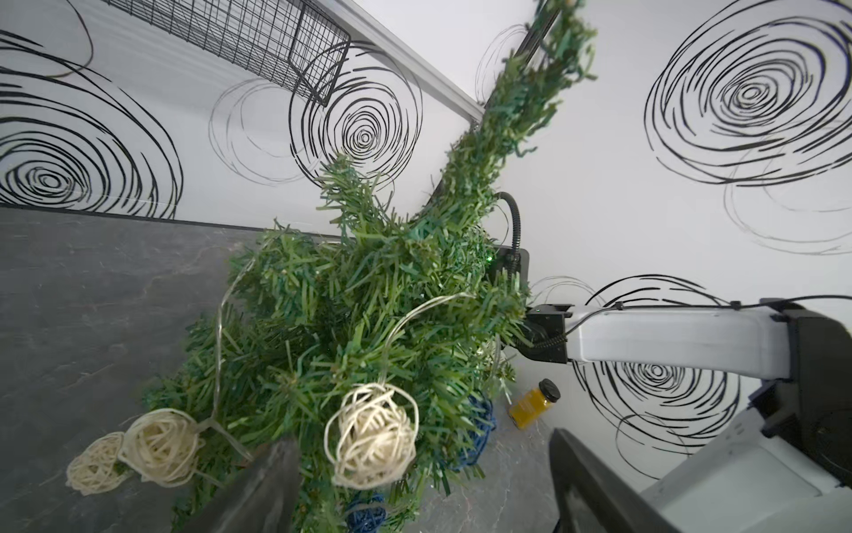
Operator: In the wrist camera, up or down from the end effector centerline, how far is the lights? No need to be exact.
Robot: down 1 cm
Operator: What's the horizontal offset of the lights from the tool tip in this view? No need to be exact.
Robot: left 2 cm
